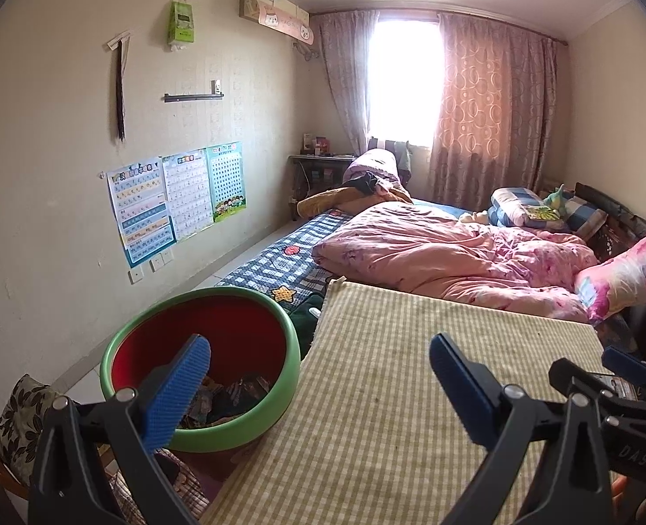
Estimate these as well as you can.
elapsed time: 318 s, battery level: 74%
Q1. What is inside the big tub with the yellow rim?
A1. The rim is green; it holds some crumpled clothes or fabric.

Q2. Please report the distance between the lens and the checked tablecloth at pixel (388,423). Give it in metres.
A2. 0.25 meters

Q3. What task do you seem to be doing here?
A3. Possibly tidying up clothes or laundry in a bedroom; it's not certain.

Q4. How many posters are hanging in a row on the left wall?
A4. Three posters.

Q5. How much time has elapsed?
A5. 318 s

